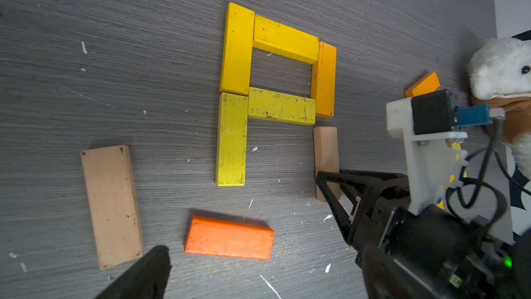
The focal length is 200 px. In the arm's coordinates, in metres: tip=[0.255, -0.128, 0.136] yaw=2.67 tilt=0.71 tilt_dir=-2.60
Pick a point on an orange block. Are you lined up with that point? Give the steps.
Orange block: at (216, 237)
Going straight down, the gripper lands at: (210, 211)
Offset right in the picture ~ 0.004 m
Offset up in the picture ~ -0.021 m
Picture right, in the arm's axes = (cos(yaw), sin(yaw)) = (cos(2.67), sin(2.67)) = (-0.891, 0.454)
Picture up, in the arm's axes = (-sin(yaw), cos(yaw)) = (-0.454, -0.891)
Move = offset right * picture right + offset up * picture up = 0.004 * (-0.891, 0.454) + (-0.021) * (-0.454, -0.891) = (0.006, 0.021) m
Target = tip + move = (0.255, -0.128) + (0.006, 0.021) = (0.261, -0.107) m
Distance to move = sqrt(0.006**2 + 0.021**2) = 0.022 m
Lined up (within 0.02 m)? 0.022 >= 0.02, so no
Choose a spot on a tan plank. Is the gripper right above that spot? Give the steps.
Tan plank: at (106, 165)
Going straight down, the gripper lands at: (210, 211)
Offset right in the picture ~ -0.087 m
Offset up in the picture ~ 0.042 m
Picture right, in the arm's axes = (cos(yaw), sin(yaw)) = (cos(2.67), sin(2.67)) = (-0.891, 0.454)
Picture up, in the arm's axes = (-sin(yaw), cos(yaw)) = (-0.454, -0.891)
Move = offset right * picture right + offset up * picture up = -0.087 * (-0.891, 0.454) + 0.042 * (-0.454, -0.891) = (0.058, -0.077) m
Target = tip + move = (0.255, -0.128) + (0.058, -0.077) = (0.313, -0.205) m
Distance to move = sqrt(0.058**2 + (-0.077)**2) = 0.096 m
Lined up (within 0.02 m)? 0.096 >= 0.02, so no
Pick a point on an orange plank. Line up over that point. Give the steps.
Orange plank: at (324, 66)
Going straight down, the gripper lands at: (210, 211)
Offset right in the picture ~ 0.138 m
Offset up in the picture ~ 0.165 m
Picture right, in the arm's axes = (cos(yaw), sin(yaw)) = (cos(2.67), sin(2.67)) = (-0.891, 0.454)
Picture up, in the arm's axes = (-sin(yaw), cos(yaw)) = (-0.454, -0.891)
Move = offset right * picture right + offset up * picture up = 0.138 * (-0.891, 0.454) + 0.165 * (-0.454, -0.891) = (-0.198, -0.084) m
Target = tip + move = (0.255, -0.128) + (-0.198, -0.084) = (0.057, -0.212) m
Distance to move = sqrt((-0.198)**2 + (-0.084)**2) = 0.215 m
Already lined up (within 0.02 m)? 0.215 >= 0.02, so no
